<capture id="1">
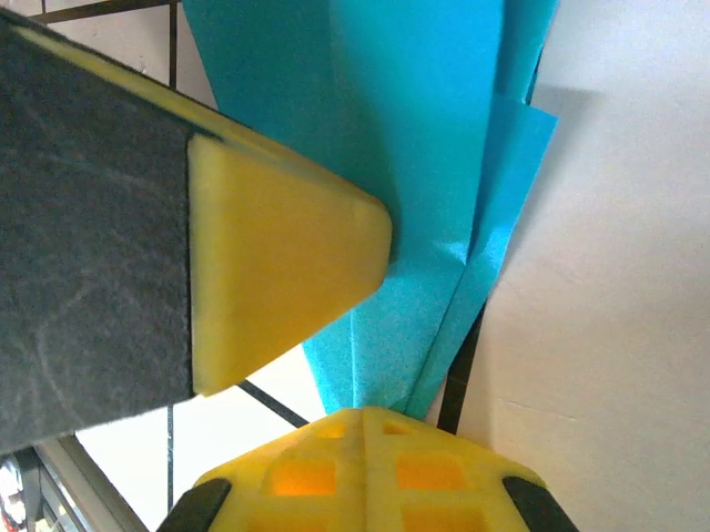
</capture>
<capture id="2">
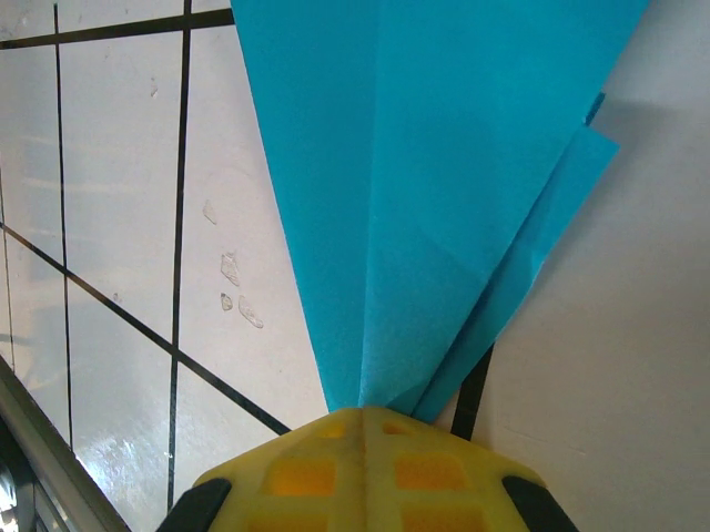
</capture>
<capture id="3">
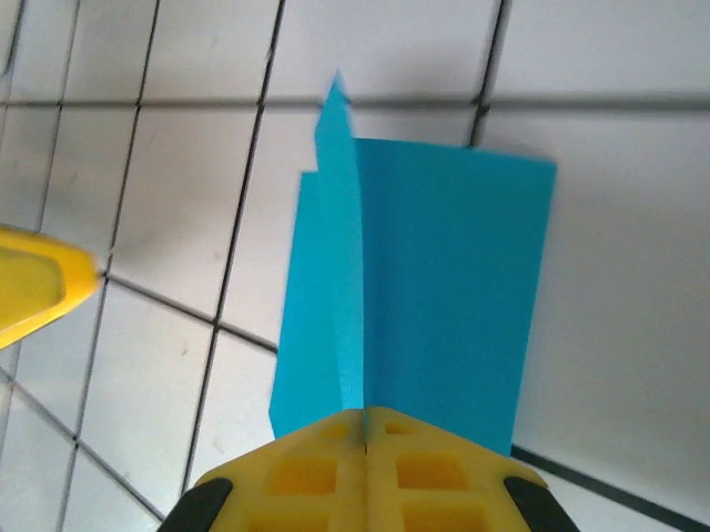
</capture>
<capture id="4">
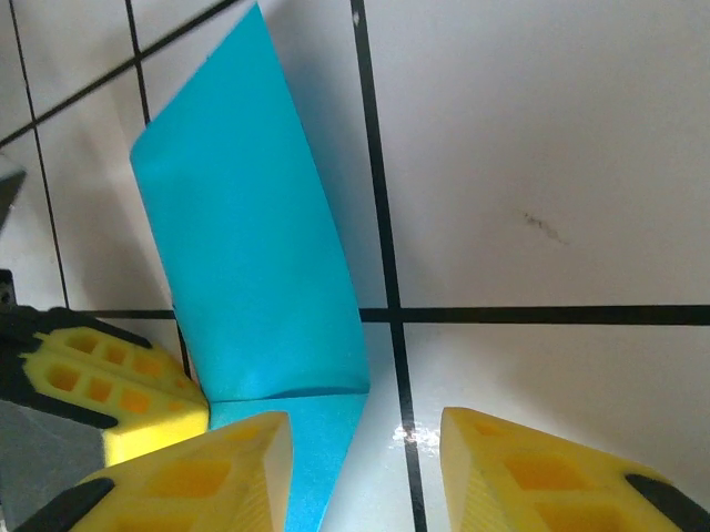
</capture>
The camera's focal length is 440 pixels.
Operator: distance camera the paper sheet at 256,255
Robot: 13.7 cm
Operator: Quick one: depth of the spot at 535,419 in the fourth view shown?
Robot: 10.1 cm
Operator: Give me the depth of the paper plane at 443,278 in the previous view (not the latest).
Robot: 13.2 cm
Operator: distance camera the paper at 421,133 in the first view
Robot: 7.1 cm
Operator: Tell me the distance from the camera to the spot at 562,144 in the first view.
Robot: 6.0 cm
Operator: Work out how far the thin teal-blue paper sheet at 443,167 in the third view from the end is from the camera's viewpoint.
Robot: 7.0 cm
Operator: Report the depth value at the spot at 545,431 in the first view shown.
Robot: 6.8 cm
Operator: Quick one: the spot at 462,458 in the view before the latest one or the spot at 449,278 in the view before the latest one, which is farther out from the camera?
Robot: The spot at 449,278 in the view before the latest one
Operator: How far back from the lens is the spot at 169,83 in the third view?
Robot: 23.1 cm
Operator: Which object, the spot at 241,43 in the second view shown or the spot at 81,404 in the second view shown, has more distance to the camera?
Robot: The spot at 81,404 in the second view shown
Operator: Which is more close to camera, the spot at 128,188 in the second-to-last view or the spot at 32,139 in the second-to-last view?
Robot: The spot at 128,188 in the second-to-last view
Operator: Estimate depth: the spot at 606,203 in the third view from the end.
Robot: 6.0 cm
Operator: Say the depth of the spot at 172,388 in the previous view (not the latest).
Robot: 21.1 cm
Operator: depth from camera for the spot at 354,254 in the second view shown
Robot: 8.7 cm
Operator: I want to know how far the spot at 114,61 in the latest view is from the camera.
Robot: 17.6 cm
